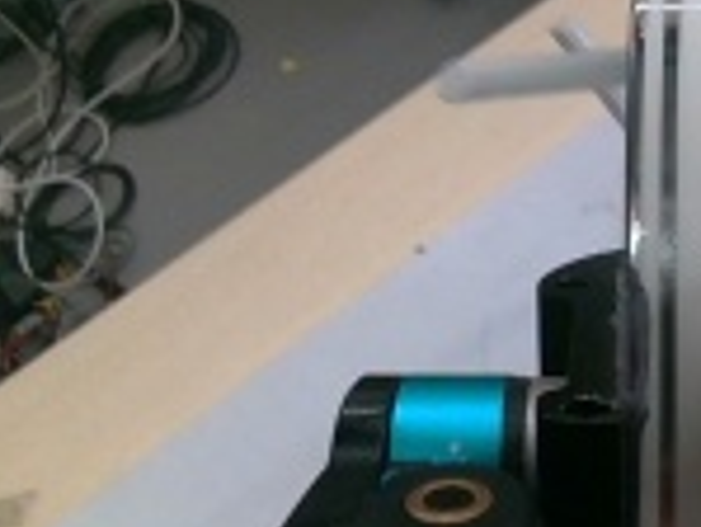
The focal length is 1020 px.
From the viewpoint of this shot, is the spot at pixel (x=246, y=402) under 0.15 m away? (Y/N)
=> N
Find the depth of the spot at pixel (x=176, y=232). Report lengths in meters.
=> 1.35 m
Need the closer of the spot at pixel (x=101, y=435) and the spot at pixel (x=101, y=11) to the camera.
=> the spot at pixel (x=101, y=435)
